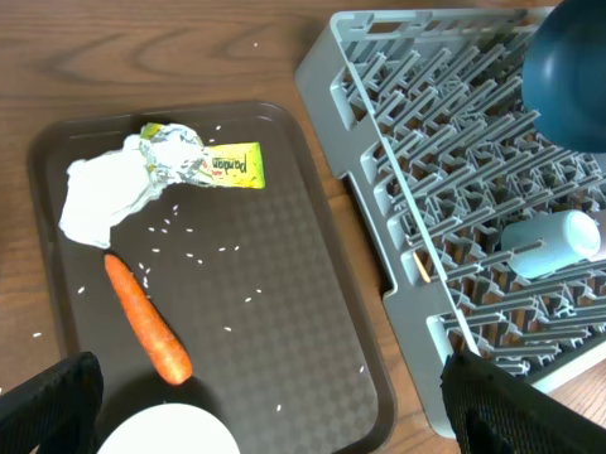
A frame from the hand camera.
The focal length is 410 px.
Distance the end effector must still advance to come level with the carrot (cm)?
20.9 cm

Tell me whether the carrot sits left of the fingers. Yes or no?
yes

